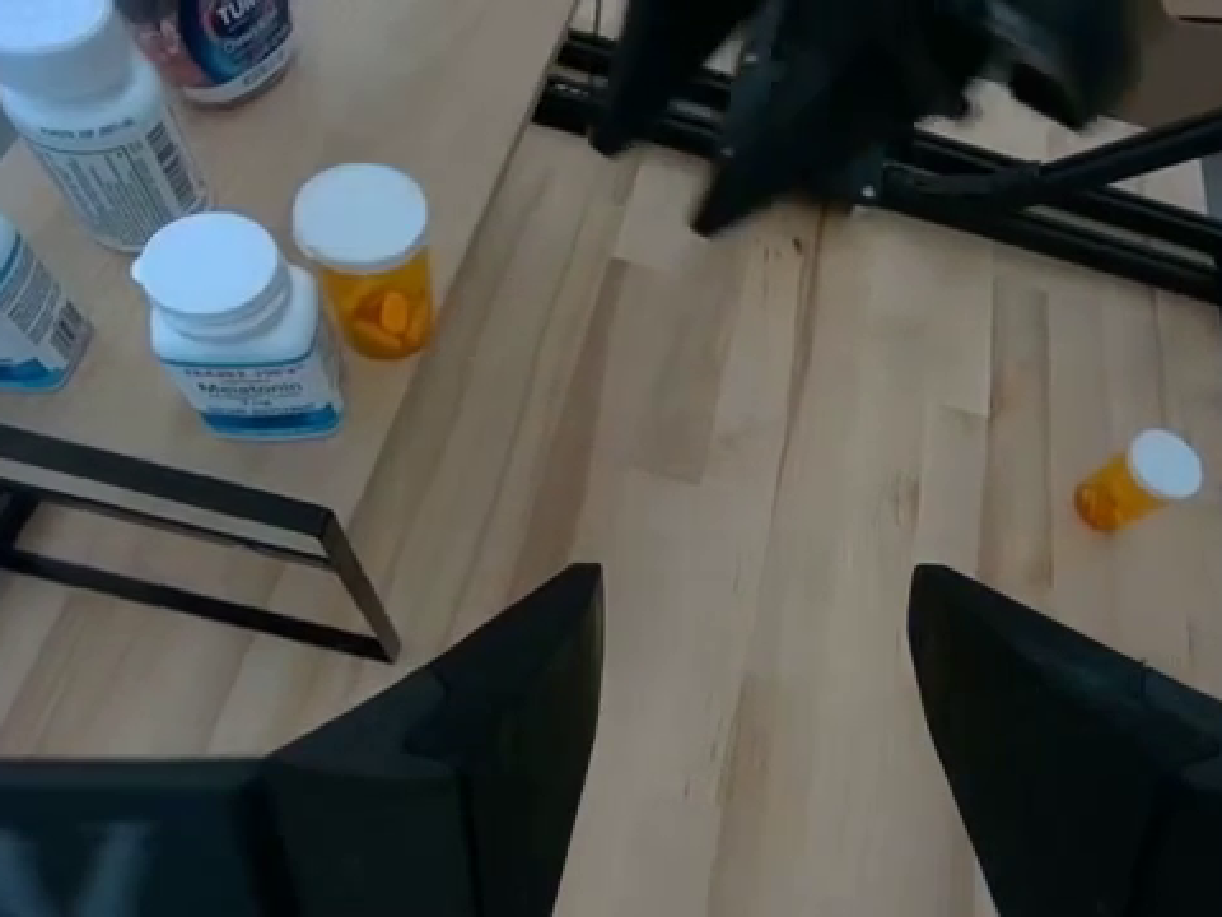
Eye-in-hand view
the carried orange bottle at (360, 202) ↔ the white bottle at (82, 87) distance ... 3.7 inches.
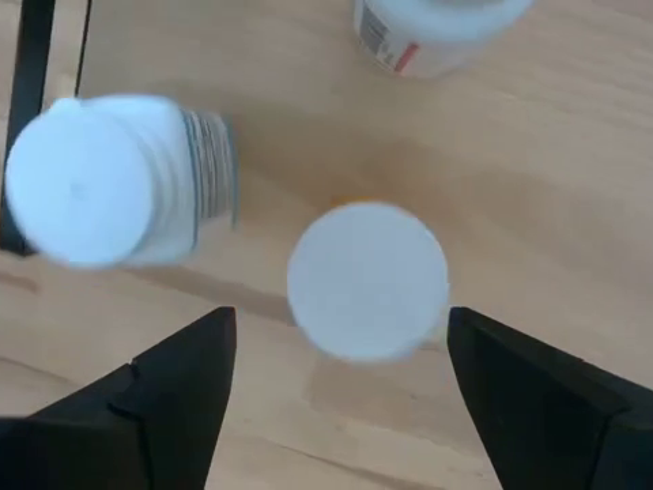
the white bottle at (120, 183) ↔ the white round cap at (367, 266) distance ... 2.6 inches.
